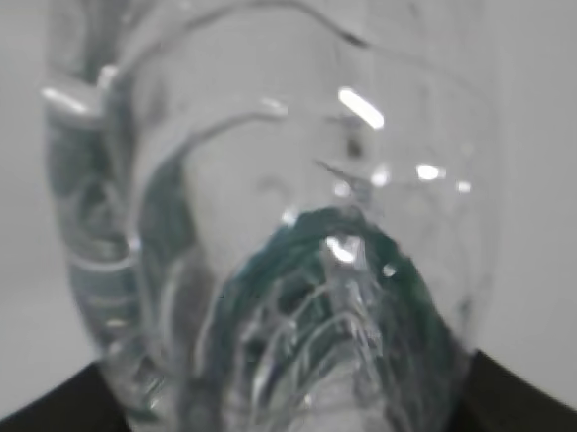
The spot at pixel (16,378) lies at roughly 312 millimeters from the camera.
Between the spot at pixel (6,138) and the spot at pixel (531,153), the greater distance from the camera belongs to the spot at pixel (531,153).
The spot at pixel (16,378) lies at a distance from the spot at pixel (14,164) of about 136 millimeters.
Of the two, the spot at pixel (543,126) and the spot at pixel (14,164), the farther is the spot at pixel (543,126).
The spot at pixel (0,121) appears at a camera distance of 268 millimeters.
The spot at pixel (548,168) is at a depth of 355 millimeters.
